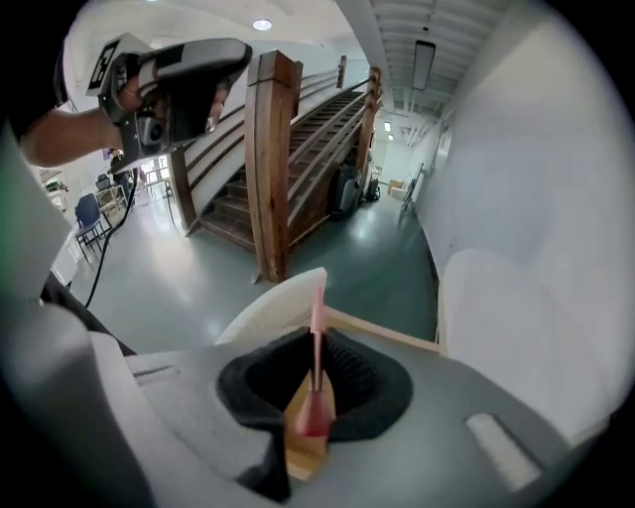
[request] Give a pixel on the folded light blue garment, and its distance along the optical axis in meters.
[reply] not visible
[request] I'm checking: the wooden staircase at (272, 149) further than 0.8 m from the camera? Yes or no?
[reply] no
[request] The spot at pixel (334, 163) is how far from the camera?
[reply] 1.55 m
